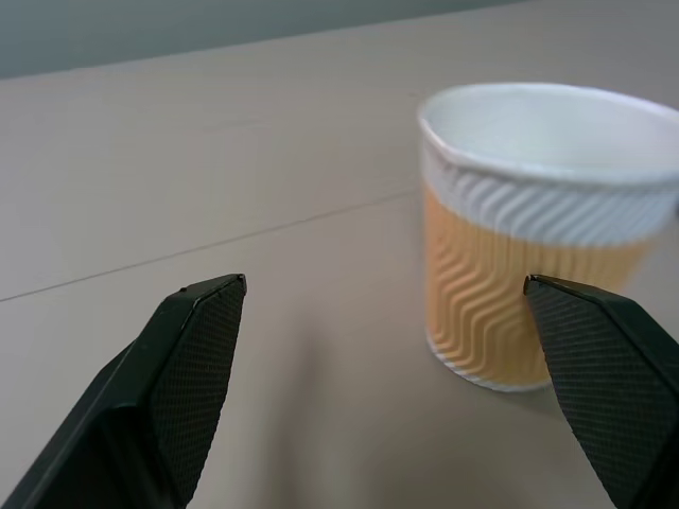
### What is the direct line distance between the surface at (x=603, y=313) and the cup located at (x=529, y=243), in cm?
about 3.4 centimetres

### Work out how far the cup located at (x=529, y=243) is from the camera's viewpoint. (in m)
about 0.103 metres

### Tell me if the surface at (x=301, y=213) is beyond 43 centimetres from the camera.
no

